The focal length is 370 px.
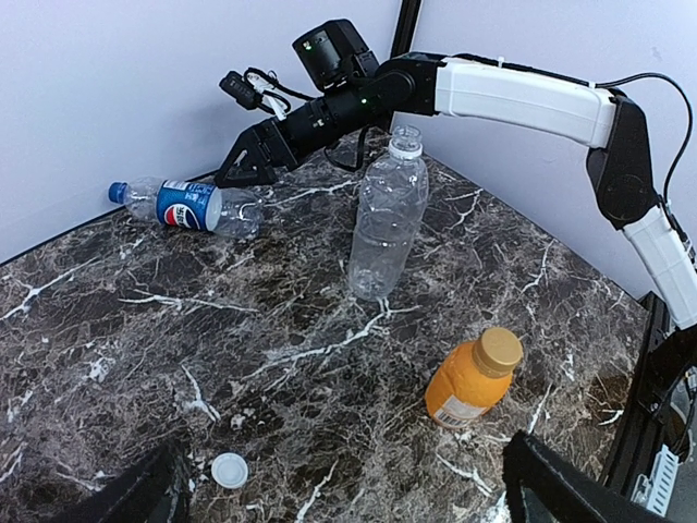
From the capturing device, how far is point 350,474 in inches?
11.73

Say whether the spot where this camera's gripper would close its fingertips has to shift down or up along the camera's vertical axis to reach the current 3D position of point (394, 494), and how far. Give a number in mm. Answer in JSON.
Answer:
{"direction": "down", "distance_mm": 152}

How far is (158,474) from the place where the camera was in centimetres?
7.5

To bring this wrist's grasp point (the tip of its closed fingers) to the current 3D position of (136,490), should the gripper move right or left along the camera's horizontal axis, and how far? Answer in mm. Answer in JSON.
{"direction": "left", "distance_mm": 48}

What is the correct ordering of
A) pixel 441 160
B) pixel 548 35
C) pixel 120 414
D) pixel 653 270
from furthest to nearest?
1. pixel 441 160
2. pixel 548 35
3. pixel 653 270
4. pixel 120 414

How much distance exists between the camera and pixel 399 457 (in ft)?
1.04

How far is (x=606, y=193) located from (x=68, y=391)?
57.0 centimetres

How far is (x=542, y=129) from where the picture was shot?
0.30m

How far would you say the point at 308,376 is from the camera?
36.5 centimetres

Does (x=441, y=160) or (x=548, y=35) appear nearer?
(x=548, y=35)

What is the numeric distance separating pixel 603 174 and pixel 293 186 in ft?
1.48

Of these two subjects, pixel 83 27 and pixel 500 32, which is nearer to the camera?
pixel 83 27

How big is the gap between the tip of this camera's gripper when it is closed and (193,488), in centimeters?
25.6

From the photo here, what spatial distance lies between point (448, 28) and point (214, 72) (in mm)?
494

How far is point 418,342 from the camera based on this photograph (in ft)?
1.36

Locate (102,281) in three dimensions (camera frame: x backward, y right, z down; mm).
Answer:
(-400, -293, 23)

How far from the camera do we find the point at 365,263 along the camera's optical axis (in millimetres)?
407

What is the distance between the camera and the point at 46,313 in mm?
350

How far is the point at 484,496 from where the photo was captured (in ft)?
0.95

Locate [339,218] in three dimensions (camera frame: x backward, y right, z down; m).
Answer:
(-0.556, 0.000, -0.067)

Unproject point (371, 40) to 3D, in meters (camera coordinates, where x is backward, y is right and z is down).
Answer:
(-0.699, 0.069, -0.473)

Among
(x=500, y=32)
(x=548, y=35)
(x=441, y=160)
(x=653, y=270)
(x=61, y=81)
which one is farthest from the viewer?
(x=441, y=160)

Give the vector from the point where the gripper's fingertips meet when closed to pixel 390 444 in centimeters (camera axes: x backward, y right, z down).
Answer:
(-23.2, 4.6, 11.7)

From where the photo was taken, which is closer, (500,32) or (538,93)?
(538,93)

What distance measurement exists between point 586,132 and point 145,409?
492mm

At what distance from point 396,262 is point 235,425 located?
0.773ft

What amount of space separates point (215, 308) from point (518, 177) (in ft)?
2.10
